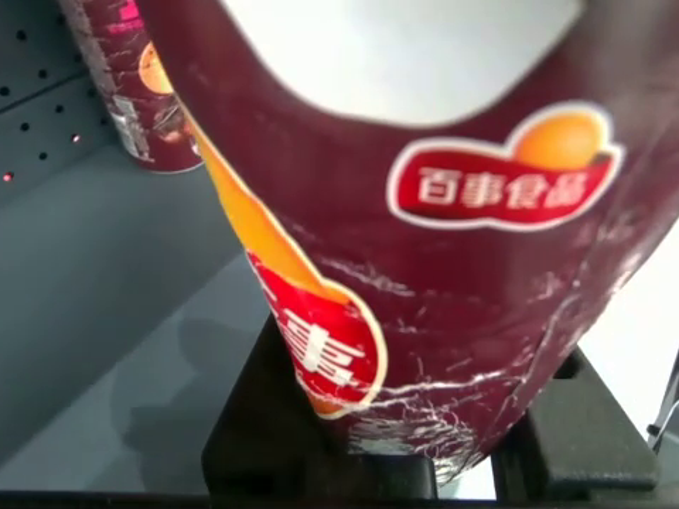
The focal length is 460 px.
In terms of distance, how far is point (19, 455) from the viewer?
221mm

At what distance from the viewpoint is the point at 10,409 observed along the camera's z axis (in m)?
0.233

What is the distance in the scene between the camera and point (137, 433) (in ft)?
0.755

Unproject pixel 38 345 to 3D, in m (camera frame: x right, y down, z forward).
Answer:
(-0.160, 0.049, 0.255)

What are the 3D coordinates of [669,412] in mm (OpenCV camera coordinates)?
(273, 130, 366)

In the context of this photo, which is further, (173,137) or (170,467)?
(173,137)

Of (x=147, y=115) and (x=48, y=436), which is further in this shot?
(x=147, y=115)

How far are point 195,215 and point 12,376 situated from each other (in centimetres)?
13.8

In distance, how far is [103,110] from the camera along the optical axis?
347mm

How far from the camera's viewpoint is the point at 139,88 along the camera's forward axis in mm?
291

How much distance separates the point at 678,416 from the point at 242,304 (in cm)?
36.1

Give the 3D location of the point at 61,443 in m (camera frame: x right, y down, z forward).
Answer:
(-0.131, 0.090, 0.225)

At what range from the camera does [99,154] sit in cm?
35.4

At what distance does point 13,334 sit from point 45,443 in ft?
0.222

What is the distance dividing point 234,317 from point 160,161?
0.441 feet

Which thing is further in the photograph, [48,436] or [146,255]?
[146,255]

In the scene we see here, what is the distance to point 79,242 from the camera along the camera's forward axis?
0.302 metres

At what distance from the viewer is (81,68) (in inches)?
12.63

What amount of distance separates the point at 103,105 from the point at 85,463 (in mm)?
245

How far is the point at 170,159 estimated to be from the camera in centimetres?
33.5

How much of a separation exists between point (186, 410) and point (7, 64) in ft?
0.751
